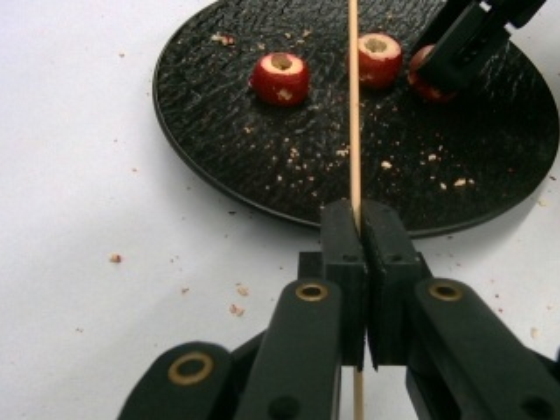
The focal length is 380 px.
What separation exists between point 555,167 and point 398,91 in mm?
94

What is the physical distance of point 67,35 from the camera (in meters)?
0.253

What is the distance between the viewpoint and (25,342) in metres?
0.141

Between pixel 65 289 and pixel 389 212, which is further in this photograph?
pixel 65 289

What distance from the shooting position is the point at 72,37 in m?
0.252

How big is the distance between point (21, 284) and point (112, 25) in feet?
0.608

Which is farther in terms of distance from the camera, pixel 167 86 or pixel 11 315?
pixel 167 86

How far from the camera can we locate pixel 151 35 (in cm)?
25.5

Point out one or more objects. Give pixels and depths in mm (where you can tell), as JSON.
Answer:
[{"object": "round black plate", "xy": [207, 132], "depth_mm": 176}, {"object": "thin wooden skewer", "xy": [352, 105]}]

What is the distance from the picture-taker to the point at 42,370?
135 millimetres

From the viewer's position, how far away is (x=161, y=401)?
0.174 ft

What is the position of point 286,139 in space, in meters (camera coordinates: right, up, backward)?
(0.003, 0.034, -0.184)

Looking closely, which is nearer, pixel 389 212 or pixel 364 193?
pixel 389 212

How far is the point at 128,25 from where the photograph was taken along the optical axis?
26.2 centimetres

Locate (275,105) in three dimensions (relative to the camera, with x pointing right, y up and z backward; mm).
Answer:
(-2, 55, -201)

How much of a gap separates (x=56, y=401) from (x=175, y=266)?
2.25 inches

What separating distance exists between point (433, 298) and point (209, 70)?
7.09 inches

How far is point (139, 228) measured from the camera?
168mm
